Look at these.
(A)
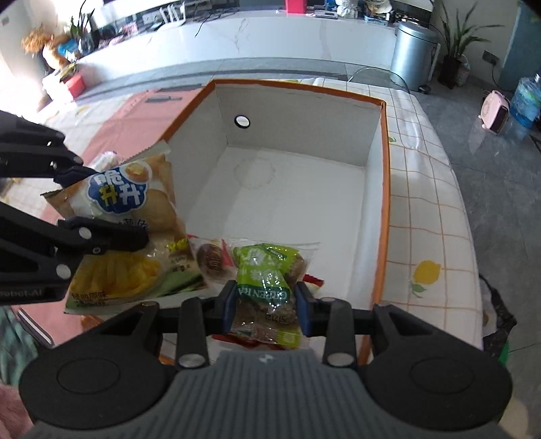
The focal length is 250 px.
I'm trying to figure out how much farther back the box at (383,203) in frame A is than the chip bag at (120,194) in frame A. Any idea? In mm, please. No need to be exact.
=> 47 millimeters behind.
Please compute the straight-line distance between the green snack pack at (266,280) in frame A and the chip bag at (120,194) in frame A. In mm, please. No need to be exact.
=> Around 100 millimeters, point to point.
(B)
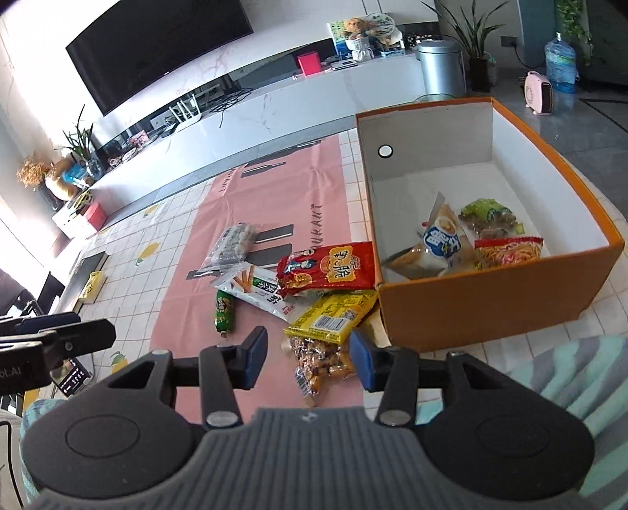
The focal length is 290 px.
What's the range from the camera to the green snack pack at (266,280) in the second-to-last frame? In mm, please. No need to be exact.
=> Its depth is about 139 millimeters.
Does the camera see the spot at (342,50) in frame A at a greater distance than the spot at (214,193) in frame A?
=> yes
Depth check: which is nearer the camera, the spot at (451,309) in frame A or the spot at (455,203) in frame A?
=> Going with the spot at (451,309) in frame A.
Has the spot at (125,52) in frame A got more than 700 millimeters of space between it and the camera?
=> yes
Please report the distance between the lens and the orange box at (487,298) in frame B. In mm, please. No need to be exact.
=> Estimated at 182 millimeters.
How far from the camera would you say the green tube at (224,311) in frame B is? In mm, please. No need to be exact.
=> Maybe 338 millimeters.
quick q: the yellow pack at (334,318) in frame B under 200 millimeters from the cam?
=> no
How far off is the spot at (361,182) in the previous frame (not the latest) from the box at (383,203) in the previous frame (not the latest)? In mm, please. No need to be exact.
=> I'd say 146 millimeters.
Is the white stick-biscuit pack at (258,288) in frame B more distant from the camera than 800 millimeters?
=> no
